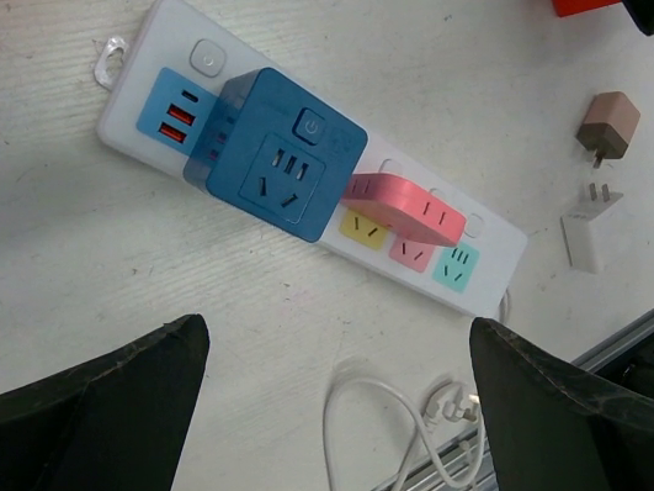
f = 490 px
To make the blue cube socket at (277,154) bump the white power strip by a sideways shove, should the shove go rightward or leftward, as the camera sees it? rightward
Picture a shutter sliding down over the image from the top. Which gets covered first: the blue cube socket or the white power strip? the blue cube socket
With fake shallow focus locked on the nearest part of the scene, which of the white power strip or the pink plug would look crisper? the pink plug
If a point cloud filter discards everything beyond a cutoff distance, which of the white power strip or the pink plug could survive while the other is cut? the pink plug
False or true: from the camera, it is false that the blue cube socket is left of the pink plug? false
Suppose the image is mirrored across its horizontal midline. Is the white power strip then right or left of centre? right
